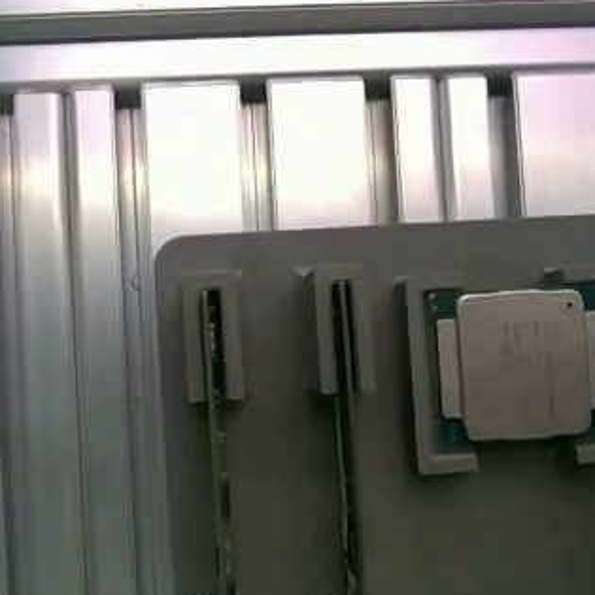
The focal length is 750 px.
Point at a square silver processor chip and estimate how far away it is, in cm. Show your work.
Location: (526, 346)
Opposite edges: (440, 371), (592, 359)
Size in pixels = √((592 - 440)² + (371 - 359)²) = 152 px
Physical size ≈ 4.5 cm
Distance from the camera = focal length · physical size / size in pixels = 750 · 4.5 / 152 = 22.2 cm
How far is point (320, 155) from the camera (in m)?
0.236
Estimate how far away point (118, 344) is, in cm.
23.3
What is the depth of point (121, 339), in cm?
23.3
